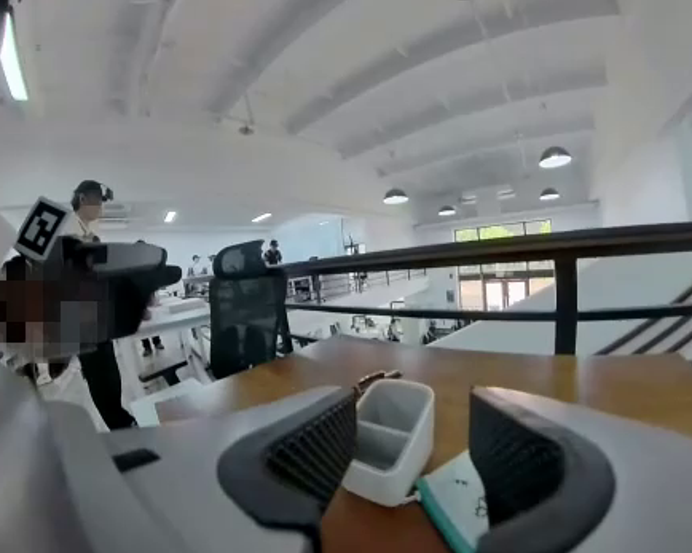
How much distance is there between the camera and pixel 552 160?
2519 mm

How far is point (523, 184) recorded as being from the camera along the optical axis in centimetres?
464.9

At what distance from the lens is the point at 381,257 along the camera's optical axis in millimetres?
879

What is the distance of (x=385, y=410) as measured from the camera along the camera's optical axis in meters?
0.318

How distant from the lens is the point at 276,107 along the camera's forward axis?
12.452 ft

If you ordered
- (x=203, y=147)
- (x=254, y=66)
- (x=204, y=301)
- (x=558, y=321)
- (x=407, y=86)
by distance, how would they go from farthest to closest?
(x=203, y=147)
(x=407, y=86)
(x=254, y=66)
(x=204, y=301)
(x=558, y=321)

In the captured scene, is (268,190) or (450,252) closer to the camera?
(450,252)

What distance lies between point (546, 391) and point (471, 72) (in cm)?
433.0

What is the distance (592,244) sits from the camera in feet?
1.313

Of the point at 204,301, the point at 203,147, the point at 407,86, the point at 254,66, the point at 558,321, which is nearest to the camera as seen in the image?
the point at 558,321

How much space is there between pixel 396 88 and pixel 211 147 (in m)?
3.371

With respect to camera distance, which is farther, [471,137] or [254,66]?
[471,137]

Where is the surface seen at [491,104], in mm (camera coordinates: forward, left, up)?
(3088, -2372, 3058)

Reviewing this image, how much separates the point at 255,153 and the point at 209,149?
35.58 inches

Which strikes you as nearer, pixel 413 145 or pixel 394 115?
pixel 394 115

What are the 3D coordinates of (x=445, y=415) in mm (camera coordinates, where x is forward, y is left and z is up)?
(334, -150, -228)

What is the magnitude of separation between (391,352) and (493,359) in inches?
11.02

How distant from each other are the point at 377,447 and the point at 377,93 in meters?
4.592

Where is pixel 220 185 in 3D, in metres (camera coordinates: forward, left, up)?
(4.365, 2.426, 1.666)

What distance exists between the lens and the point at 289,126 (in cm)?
445.4

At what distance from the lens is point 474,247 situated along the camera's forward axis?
2.073 feet

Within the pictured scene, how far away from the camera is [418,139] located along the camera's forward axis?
467.3 cm

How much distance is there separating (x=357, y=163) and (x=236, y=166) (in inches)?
116.80
